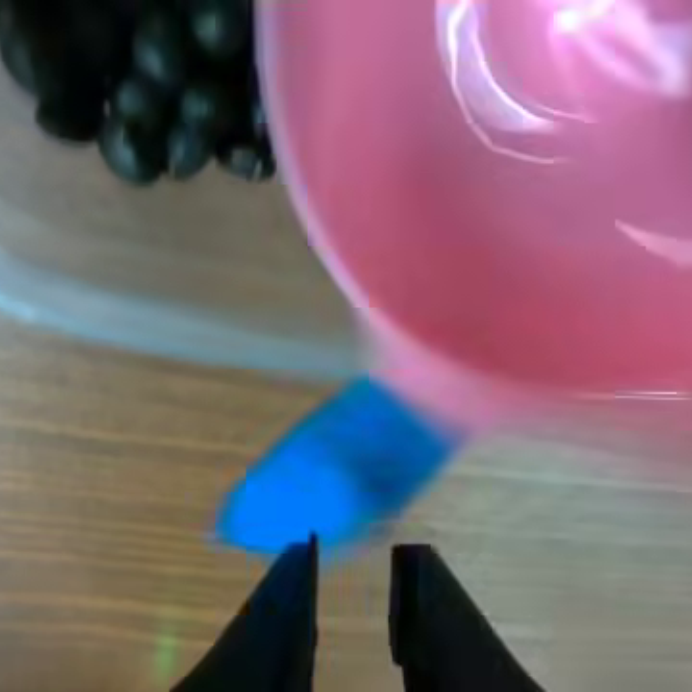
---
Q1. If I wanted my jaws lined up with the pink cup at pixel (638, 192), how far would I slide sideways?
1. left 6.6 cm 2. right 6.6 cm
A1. 2. right 6.6 cm

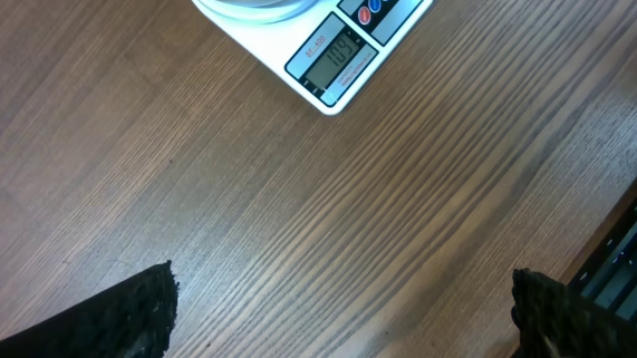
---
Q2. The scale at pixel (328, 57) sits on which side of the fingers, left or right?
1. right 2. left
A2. 2. left

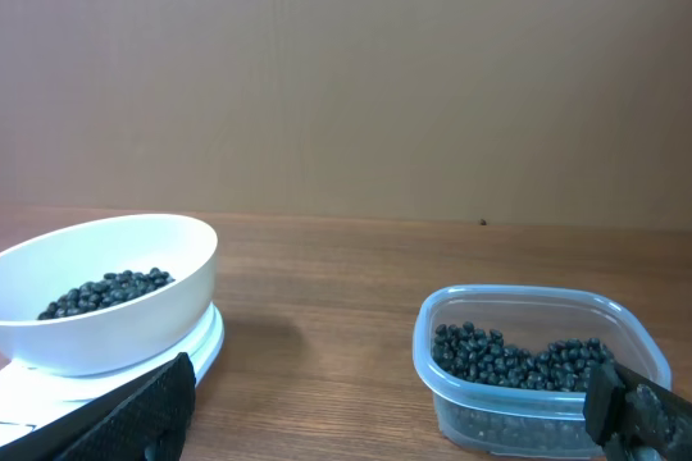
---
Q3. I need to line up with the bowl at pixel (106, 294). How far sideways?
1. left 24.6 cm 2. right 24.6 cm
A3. 1. left 24.6 cm

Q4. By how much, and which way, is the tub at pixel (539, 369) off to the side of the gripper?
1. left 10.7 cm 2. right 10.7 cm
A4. 2. right 10.7 cm

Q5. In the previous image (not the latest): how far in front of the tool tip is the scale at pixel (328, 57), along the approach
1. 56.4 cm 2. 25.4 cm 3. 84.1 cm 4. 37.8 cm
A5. 2. 25.4 cm

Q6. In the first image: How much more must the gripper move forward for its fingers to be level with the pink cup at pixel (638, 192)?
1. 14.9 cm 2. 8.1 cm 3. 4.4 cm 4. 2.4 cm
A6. 2. 8.1 cm

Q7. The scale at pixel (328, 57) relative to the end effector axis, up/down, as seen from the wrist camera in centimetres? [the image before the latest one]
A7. Up 1.2 cm.

